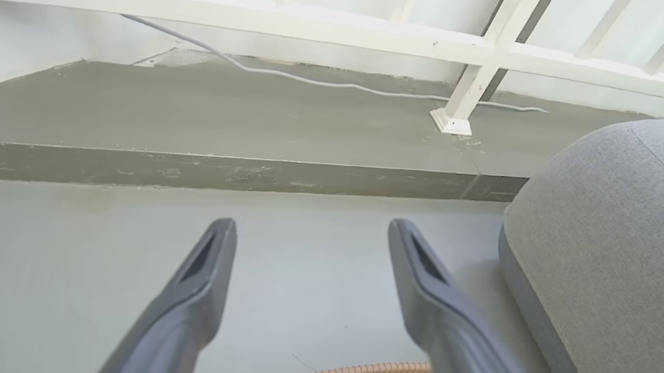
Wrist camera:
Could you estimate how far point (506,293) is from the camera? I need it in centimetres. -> 63.8 centimetres.
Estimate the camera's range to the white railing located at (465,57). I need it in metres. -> 0.708 metres.
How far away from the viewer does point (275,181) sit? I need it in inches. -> 25.5 inches.
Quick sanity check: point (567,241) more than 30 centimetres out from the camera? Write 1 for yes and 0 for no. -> 1
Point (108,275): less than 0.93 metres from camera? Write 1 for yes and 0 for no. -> 1
